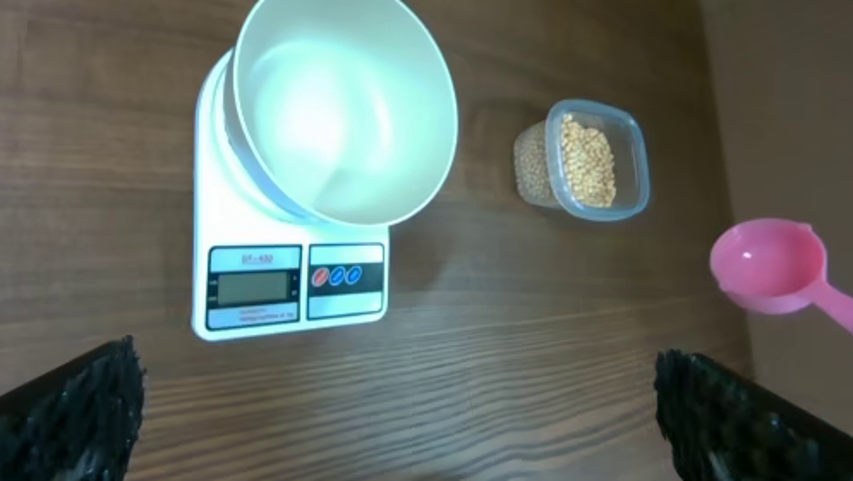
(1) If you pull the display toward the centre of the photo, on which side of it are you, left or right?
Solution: right
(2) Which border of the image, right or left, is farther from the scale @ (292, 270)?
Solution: right
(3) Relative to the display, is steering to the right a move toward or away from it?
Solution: away from
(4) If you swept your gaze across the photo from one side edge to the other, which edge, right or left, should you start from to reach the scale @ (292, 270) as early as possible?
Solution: left
